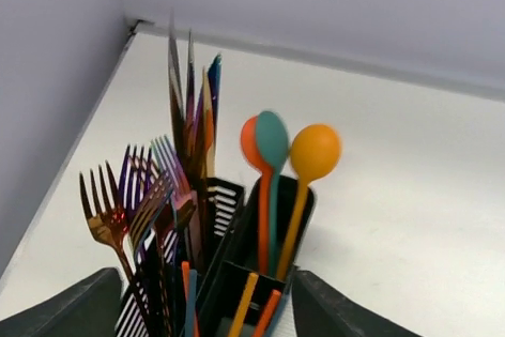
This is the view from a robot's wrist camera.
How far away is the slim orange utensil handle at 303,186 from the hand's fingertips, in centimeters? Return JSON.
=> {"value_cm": 19.5}
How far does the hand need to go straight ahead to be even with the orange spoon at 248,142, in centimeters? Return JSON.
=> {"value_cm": 17.1}
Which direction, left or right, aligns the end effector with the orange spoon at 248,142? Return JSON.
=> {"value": "right"}
